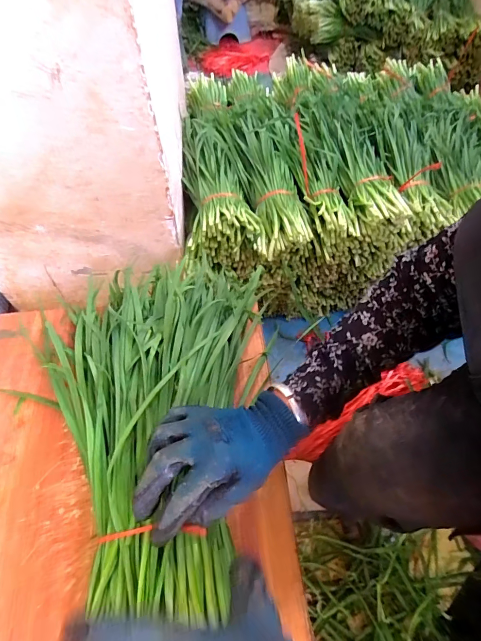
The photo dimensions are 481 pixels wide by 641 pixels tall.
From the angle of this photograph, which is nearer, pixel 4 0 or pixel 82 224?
pixel 4 0

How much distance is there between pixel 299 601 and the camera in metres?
0.365

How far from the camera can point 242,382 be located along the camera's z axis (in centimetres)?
50.0

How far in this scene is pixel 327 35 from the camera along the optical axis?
1410 mm

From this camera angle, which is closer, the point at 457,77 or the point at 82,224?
the point at 82,224

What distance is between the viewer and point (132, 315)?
1.662 feet

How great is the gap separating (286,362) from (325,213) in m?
0.352

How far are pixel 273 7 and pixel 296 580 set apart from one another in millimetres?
2291

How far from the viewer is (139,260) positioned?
0.754 metres

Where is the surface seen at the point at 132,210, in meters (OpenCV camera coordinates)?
(-0.184, -0.189, 0.648)

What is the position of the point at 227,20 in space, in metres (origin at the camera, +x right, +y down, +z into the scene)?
(-0.052, -1.321, 1.650)

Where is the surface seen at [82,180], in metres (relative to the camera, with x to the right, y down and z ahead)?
(-0.245, -0.218, 0.590)

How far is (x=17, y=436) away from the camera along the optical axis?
46.3 cm

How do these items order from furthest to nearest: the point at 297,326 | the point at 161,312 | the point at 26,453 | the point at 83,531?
the point at 297,326 > the point at 161,312 > the point at 26,453 > the point at 83,531

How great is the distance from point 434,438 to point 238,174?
0.678 meters

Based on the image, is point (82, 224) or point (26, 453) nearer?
point (26, 453)

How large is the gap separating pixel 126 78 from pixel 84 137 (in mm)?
108

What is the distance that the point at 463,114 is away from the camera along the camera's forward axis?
970mm

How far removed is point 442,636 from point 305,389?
1.791 ft

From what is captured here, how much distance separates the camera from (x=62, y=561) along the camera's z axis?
39.1 cm

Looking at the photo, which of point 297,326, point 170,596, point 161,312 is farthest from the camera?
point 297,326

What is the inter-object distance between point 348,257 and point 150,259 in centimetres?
39.8

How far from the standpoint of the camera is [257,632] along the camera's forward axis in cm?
22.3
